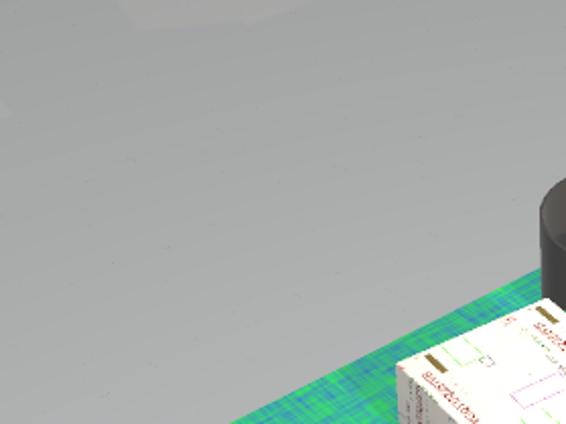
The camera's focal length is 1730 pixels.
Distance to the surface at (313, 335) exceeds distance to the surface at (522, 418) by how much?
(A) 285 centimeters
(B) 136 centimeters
B
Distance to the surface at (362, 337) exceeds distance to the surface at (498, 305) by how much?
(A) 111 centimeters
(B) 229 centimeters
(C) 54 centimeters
A
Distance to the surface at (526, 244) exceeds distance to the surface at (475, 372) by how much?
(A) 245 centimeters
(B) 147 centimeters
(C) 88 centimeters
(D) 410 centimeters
B
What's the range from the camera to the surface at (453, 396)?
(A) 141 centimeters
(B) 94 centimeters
A
